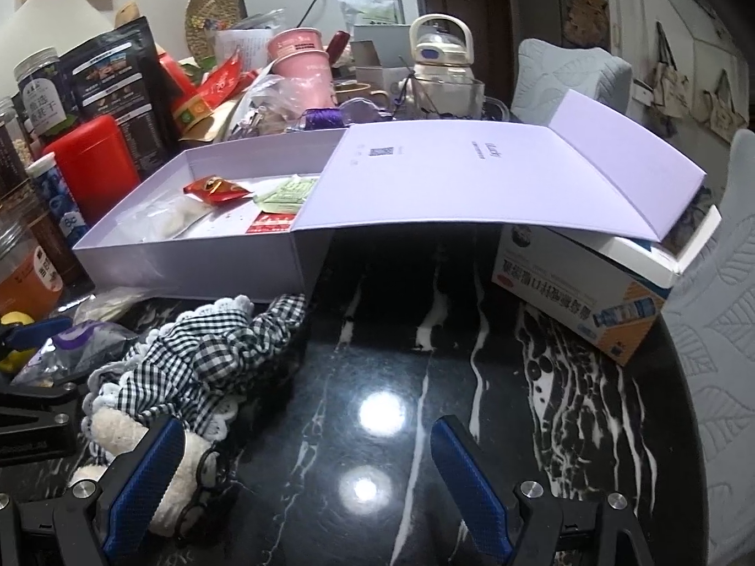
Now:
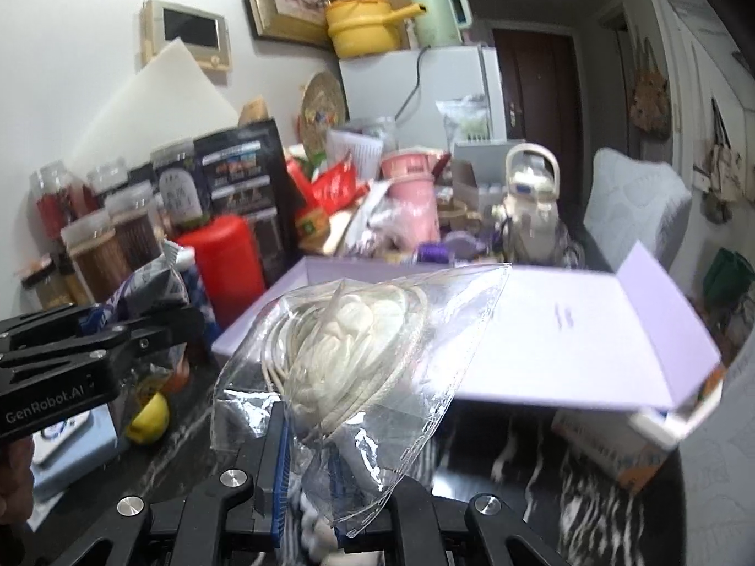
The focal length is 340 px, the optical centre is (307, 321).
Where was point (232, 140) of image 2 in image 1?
[102, 45]
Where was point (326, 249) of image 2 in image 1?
[208, 137]
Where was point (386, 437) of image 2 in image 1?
moved
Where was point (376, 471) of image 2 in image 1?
moved
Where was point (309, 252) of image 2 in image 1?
[190, 143]
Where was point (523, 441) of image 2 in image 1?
[455, 300]
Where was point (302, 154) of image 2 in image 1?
[192, 62]
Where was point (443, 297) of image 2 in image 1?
moved
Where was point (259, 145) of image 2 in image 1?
[129, 45]
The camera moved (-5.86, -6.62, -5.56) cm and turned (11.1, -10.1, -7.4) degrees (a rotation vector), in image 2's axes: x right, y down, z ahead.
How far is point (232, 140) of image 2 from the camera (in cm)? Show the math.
In image 1: (102, 45)
Lens distortion: too large to triangulate
Depth by eye ≈ 43.1 cm
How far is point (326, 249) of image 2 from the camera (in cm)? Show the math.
In image 1: (208, 137)
Lens distortion: too large to triangulate
Depth by eye ≈ 50.5 cm
